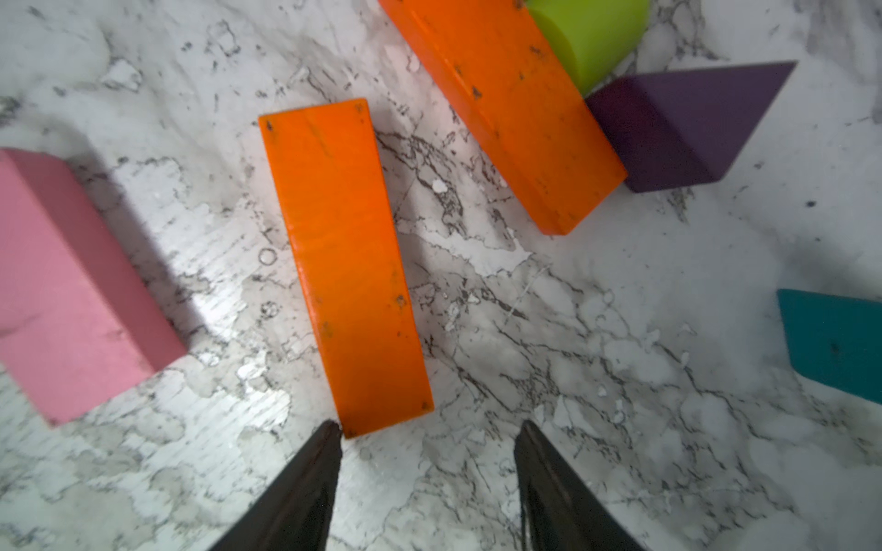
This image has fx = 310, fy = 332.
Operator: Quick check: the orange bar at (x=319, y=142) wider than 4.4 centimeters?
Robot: nope
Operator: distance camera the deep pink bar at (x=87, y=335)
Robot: Depth: 7.8 centimeters.
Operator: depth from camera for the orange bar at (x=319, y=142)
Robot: Maybe 8.2 centimeters.
